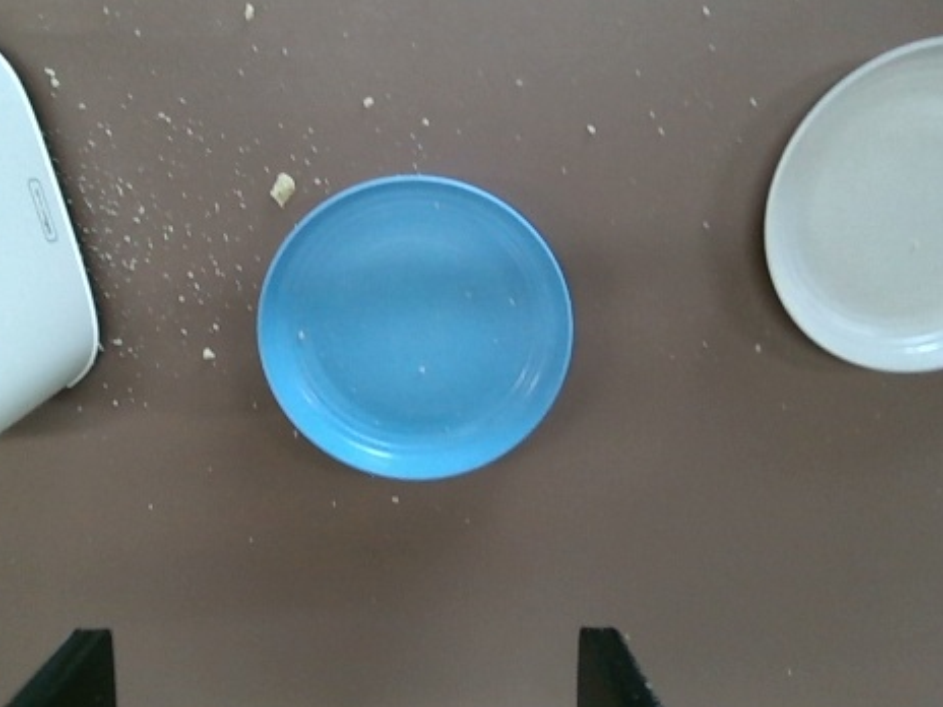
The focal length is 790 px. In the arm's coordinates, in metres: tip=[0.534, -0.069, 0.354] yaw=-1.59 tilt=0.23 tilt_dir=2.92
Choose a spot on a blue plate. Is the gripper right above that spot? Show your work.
Blue plate: pixel (417, 309)
Going straight down, the gripper lands at: (407, 272)
Gap right in the picture ≈ 0.005 m
Gap up in the picture ≈ -0.025 m
Picture right, in the arm's axes = (cos(yaw), sin(yaw)) = (cos(-1.59), sin(-1.59)) = (-0.019, -1.000)
Picture up, in the arm's axes = (-sin(yaw), cos(yaw)) = (1.000, -0.019)
Move = gap right · picture right + gap up · picture up = 0.005 · (-0.019, -1.000) + (-0.025) · (1.000, -0.019) = (-0.025, -0.005) m
Target = tip + move = (0.534, -0.069) + (-0.025, -0.005) = (0.509, -0.074) m
Length of the move = √((-0.025)² + (-0.005)²) = 0.025 m
Lined up (within 0.02 m)? 0.025 ≥ 0.02, so no
